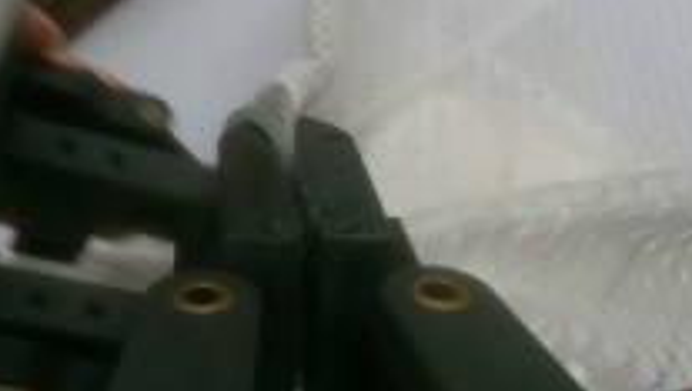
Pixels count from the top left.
[INFO] line length pixel (630, 132) to pixel (382, 45) (centimeters): 9
[INFO] extra depth of pixel (630, 132) over pixel (65, 225) (centimeters): 13
[INFO] sensor-to-pixel (65, 312) distance (centimeters): 9
